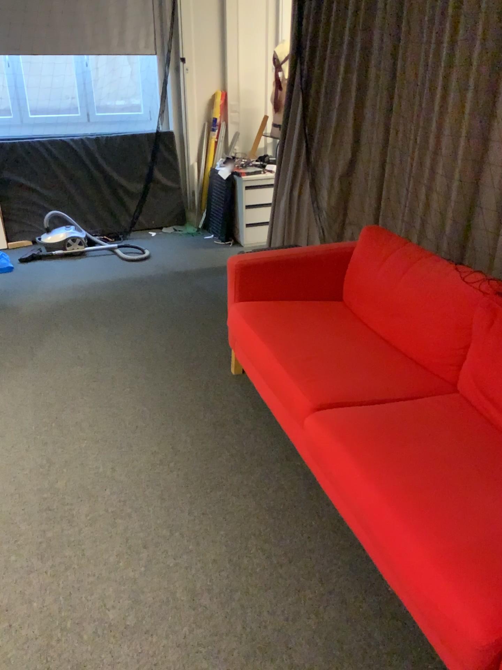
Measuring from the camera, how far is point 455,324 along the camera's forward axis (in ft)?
6.77

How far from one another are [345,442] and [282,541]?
17.5 inches

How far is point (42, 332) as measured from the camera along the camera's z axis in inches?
133

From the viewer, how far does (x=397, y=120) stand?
297 cm

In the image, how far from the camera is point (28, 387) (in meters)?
2.78

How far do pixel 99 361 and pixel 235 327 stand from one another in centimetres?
94

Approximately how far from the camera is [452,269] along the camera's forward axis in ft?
7.37

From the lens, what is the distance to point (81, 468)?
222cm

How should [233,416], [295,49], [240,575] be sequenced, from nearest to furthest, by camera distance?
[240,575] < [233,416] < [295,49]

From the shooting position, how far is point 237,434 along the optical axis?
2.43 meters

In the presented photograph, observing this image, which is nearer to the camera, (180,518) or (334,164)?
(180,518)

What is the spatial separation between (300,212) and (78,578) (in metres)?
2.73

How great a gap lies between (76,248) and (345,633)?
3969mm

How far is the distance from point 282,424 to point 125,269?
2728mm

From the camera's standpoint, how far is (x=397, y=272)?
2426 mm

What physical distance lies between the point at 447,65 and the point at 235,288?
1414 mm

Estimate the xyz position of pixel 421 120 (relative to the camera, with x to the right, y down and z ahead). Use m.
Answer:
(0.86, -1.04, 2.79)

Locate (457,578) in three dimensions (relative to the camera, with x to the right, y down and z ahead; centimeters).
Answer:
(46, 56, 124)

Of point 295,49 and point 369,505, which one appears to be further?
point 295,49

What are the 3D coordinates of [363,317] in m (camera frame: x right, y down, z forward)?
(0.53, -0.05, 2.57)

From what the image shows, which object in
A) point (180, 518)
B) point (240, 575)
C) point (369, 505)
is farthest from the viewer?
point (180, 518)

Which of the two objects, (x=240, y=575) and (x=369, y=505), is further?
(x=240, y=575)

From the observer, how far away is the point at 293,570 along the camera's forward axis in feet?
5.79
